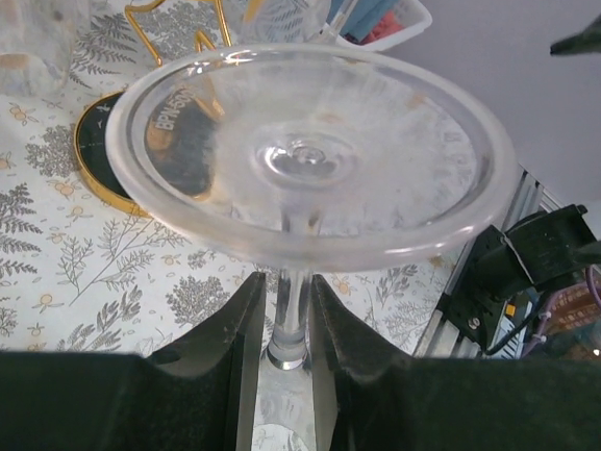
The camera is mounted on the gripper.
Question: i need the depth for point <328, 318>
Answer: About 0.100m.

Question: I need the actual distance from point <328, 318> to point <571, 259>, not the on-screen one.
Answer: It's about 0.440m.

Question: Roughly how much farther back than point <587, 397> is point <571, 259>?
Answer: Estimated 0.403m.

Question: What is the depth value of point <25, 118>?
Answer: Its depth is about 0.397m.

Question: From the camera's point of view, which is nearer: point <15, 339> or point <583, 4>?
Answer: Point <15, 339>.

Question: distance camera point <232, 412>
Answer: Roughly 0.060m.

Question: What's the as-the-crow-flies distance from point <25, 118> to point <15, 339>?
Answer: Looks like 0.223m.

